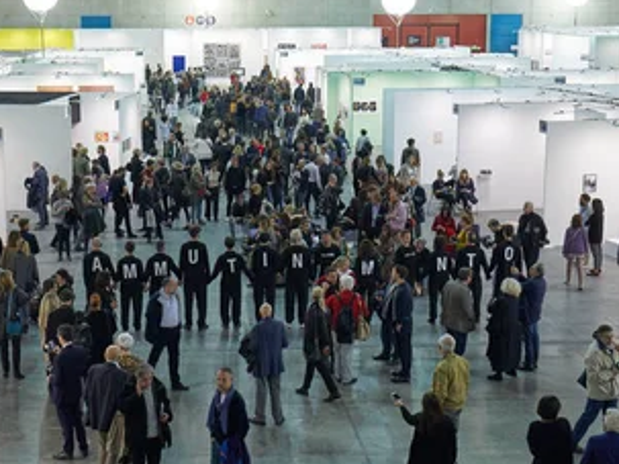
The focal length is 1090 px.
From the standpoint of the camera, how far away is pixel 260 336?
32.2 ft

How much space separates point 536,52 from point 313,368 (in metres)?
27.0

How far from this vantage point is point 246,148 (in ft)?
72.1

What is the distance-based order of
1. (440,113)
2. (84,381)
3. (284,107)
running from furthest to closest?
(284,107) > (440,113) > (84,381)

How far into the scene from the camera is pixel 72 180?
1949 centimetres

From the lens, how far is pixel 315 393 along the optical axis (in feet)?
36.3

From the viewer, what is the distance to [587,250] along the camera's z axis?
15.3 m

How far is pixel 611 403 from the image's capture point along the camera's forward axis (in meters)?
9.37

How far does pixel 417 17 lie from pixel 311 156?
26.5 m

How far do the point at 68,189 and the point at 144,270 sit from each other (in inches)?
250

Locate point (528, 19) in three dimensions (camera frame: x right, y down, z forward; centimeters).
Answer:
(906, -883, 4558)

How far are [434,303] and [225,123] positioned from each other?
13.8 m

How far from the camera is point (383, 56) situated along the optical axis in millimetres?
28993

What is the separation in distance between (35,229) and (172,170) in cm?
259

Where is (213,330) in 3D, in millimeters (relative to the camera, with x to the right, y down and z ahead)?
(-1163, 1183, 13239)

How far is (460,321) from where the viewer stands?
11.0 meters

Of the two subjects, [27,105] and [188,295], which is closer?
[188,295]

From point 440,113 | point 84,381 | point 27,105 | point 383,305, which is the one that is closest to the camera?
point 84,381

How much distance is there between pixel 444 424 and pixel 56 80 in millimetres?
17525

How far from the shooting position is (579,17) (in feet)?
149

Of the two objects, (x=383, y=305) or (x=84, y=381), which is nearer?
(x=84, y=381)

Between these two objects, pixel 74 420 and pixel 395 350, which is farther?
pixel 395 350

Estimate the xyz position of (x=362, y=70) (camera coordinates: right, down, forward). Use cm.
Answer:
(120, -367, 2480)
